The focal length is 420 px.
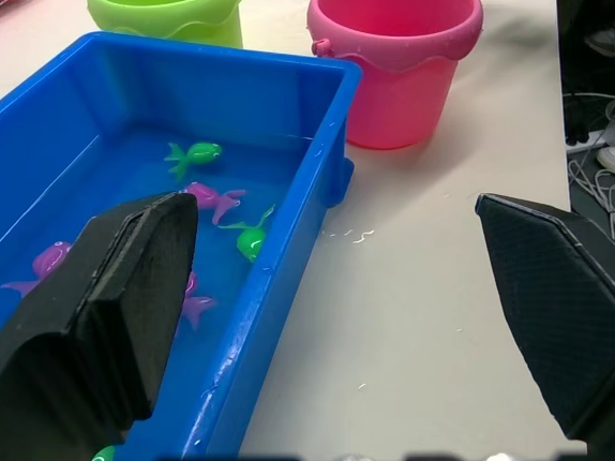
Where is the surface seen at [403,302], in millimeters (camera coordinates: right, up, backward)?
(55, -41, -242)

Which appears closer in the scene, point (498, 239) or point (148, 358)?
point (148, 358)

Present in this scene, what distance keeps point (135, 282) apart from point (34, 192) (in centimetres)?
25.2

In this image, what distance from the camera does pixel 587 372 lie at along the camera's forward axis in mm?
63

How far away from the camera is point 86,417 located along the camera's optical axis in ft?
0.20

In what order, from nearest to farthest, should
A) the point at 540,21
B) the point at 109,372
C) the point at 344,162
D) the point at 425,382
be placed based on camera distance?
the point at 109,372
the point at 425,382
the point at 344,162
the point at 540,21

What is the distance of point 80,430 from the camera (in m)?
0.06

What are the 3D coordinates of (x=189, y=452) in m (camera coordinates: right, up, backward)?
(-0.036, -0.068, -0.129)

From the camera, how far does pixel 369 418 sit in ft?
0.68

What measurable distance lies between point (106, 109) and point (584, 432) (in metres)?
0.33

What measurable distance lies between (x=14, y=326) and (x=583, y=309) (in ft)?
0.27

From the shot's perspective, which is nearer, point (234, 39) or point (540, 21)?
point (234, 39)

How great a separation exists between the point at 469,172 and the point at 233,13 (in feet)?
0.68

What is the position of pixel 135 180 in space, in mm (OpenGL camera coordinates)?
(-120, 35, -294)

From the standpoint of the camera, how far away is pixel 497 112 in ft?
1.13

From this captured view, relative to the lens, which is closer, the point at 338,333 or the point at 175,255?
the point at 175,255

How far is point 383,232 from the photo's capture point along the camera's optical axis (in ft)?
0.90

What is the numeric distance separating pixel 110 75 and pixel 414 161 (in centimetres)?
22.6

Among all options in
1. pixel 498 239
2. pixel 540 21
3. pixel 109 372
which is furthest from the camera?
pixel 540 21

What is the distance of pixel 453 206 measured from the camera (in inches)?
11.23

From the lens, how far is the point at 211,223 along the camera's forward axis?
267 millimetres

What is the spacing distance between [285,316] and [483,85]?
0.28m

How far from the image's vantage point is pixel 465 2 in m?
0.28
